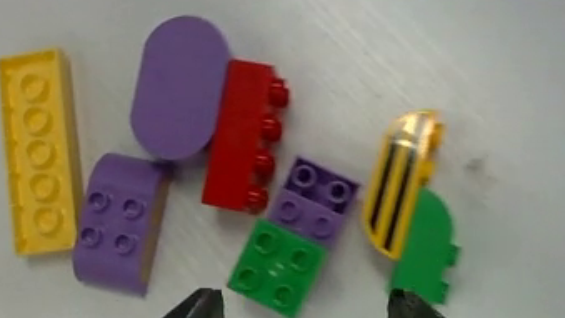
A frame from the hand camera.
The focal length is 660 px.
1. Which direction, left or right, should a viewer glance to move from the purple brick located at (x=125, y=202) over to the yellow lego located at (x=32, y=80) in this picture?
left
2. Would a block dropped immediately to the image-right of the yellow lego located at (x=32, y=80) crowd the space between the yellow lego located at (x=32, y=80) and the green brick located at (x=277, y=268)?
yes
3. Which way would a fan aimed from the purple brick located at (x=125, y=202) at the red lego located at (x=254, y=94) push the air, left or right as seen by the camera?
right
